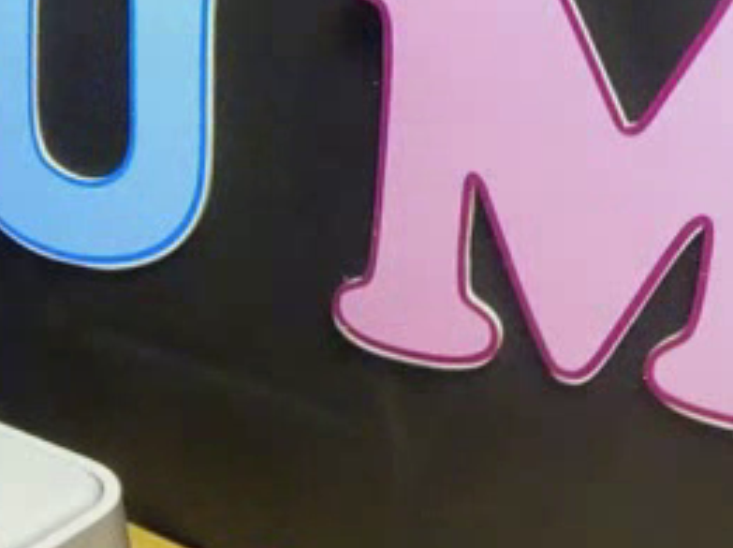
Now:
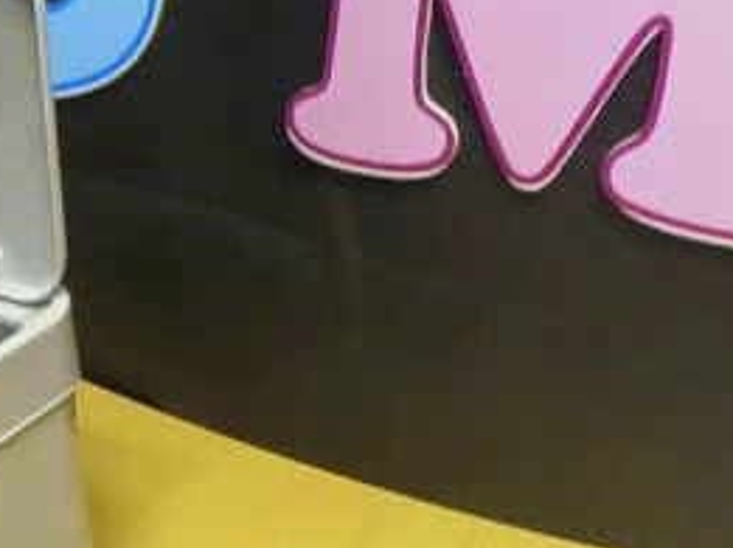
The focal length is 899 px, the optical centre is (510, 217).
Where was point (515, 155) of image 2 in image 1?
[559, 351]
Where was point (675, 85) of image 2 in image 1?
[717, 285]
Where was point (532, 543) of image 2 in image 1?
out of view
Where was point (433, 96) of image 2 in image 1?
[477, 292]
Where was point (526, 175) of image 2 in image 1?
[570, 370]
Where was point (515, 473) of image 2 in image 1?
out of view
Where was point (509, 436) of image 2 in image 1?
out of view
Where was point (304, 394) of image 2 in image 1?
out of view
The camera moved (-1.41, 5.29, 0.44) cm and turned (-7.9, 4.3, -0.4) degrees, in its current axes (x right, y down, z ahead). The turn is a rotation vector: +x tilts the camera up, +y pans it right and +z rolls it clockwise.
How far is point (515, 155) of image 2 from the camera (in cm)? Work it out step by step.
Same point in image 1: (559, 351)
Lens distortion: too large to triangulate
Estimated depth ≈ 52.4 cm
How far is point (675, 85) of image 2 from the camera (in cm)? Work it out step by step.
Same point in image 1: (717, 285)
Lens distortion: too large to triangulate
Estimated depth ≈ 47.8 cm
